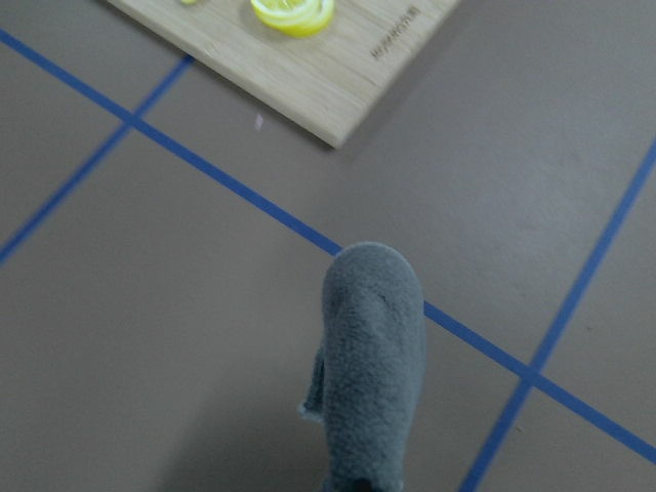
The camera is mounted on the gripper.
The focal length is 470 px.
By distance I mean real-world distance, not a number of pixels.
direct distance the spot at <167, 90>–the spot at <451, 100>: 25.6cm
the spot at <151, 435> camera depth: 34.0cm
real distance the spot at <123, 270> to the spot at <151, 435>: 12.8cm
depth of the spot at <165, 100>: 42.5cm
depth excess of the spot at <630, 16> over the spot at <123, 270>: 7.9cm
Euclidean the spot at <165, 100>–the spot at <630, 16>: 45.0cm
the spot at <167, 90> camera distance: 42.8cm
